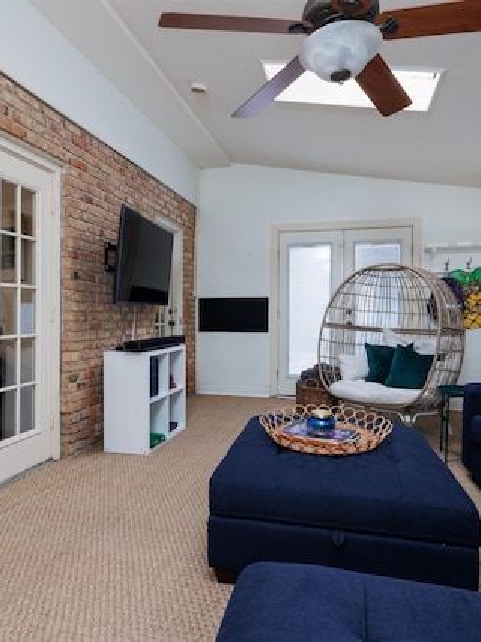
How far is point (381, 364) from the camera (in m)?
4.055
